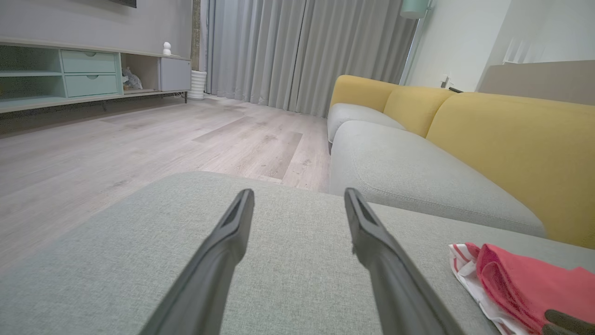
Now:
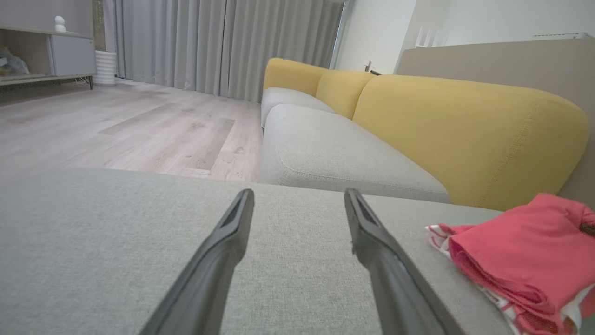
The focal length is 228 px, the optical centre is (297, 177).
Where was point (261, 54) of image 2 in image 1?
[331, 71]
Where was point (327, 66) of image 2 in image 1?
[397, 82]
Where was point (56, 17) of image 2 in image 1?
[165, 43]
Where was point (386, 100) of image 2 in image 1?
[468, 120]
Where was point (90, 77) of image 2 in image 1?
[185, 92]
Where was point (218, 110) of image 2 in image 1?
[287, 124]
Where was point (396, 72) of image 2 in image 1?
[479, 90]
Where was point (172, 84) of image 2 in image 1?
[248, 100]
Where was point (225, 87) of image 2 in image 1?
[294, 102]
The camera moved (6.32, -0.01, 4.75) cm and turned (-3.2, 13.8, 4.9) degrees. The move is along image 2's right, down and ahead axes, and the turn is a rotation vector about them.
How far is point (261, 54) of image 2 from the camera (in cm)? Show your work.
Match in image 1: (331, 71)
Lens distortion: small
With the camera's turn undone = (331, 71) rotated by (3.2, -13.8, -4.9) degrees = (266, 55)
Shift in x = 266 - 261 = 5 px, too small to triangulate
Estimated depth ≈ 321.1 cm
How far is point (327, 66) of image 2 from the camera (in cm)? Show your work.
Match in image 1: (397, 82)
Lens distortion: small
With the camera's turn undone = (397, 82) rotated by (3.2, -13.8, -4.9) degrees = (330, 68)
Shift in x = 330 - 327 = 3 px, too small to triangulate
Estimated depth ≈ 341.1 cm
